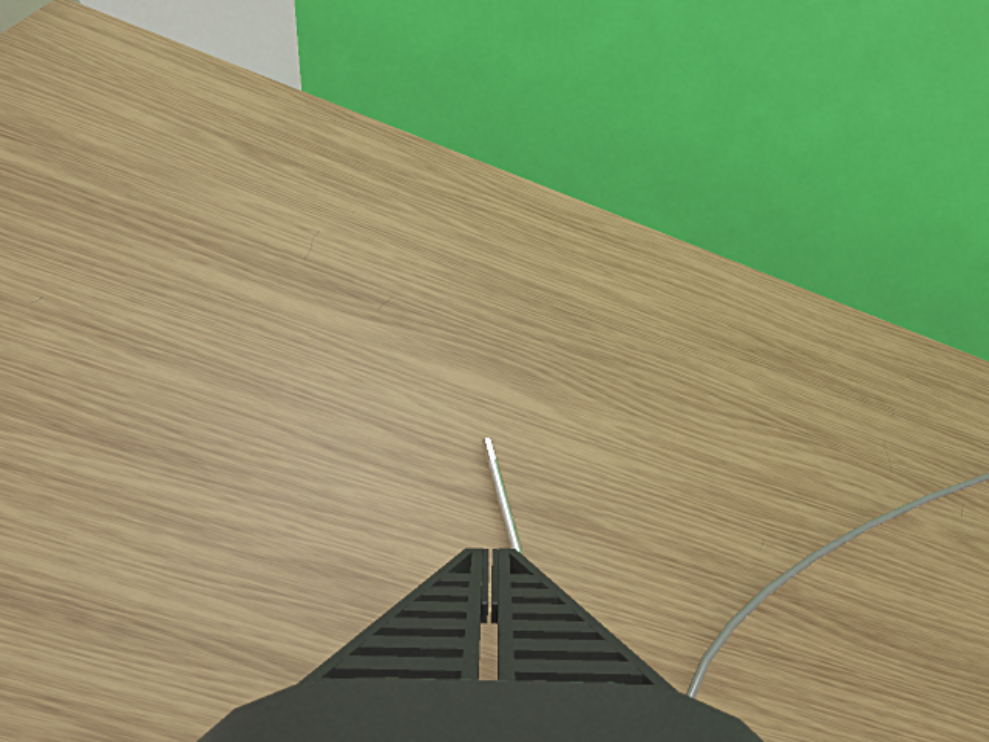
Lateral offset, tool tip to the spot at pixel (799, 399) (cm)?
right: 17.3

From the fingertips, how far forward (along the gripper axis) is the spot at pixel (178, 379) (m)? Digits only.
0.089

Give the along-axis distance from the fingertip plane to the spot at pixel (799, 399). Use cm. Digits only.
16.6

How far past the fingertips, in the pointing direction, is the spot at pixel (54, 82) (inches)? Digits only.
7.1

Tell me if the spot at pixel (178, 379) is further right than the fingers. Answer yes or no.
no

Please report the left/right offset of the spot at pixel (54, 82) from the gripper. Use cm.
left: 22.4

